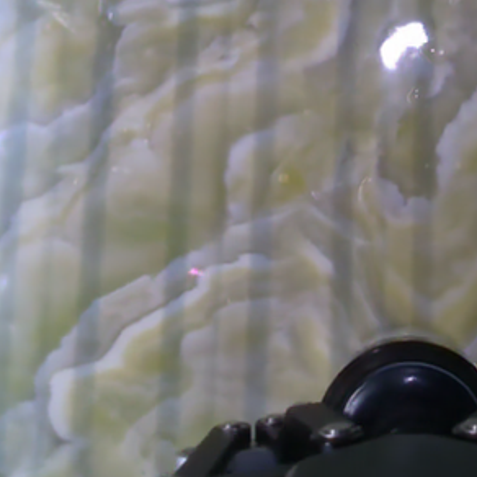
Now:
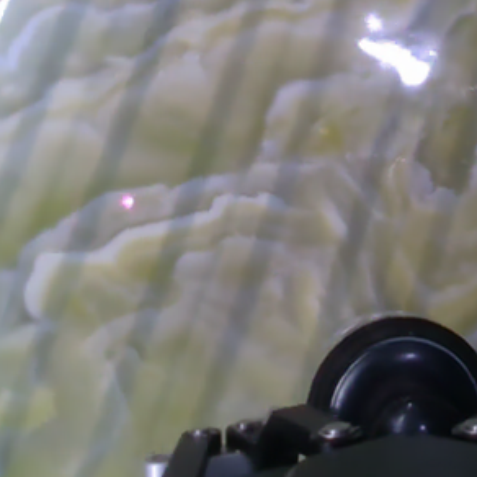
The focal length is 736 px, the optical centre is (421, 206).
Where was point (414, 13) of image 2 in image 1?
[340, 36]
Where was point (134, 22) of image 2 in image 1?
[76, 125]
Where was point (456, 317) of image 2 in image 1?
[461, 318]
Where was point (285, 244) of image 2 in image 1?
[278, 297]
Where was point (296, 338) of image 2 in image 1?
[316, 383]
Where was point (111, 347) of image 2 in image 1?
[145, 444]
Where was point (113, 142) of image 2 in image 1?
[89, 249]
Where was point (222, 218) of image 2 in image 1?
[212, 290]
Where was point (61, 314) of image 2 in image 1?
[88, 425]
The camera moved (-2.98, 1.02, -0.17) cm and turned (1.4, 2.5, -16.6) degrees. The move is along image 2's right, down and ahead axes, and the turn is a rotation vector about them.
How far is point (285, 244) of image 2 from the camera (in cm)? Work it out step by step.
Match in image 1: (278, 297)
Lens distortion: small
Without the rotation = (278, 297) rotated by (-1.4, -2.5, 16.6) degrees = (221, 266)
Parallax in x = 221 - 285 = -64 px
Pixels from centre = 221 - 421 = -200 px
Depth = (focal length * move right - pixels from centre * move ahead) / parallax = (736 * (-2.98) - (-200) * (-0.17)) / (-64) = (-2193.28 - 34) / (-64) = -2227.28 / (-64) = 34.8 cm
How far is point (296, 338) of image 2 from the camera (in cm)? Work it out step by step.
Match in image 1: (316, 383)
Lens distortion: small
Without the rotation = (316, 383) rotated by (-1.4, -2.5, 16.6) degrees = (233, 361)
Parallax in x = 233 - 296 = -63 px
Pixels from centre = 233 - 421 = -188 px
Depth = (focal length * move right - pixels from centre * move ahead) / parallax = (736 * (-2.98) - (-188) * (-0.17)) / (-63) = (-2193.28 - 31.96) / (-63) = -2225.24 / (-63) = 35.3 cm
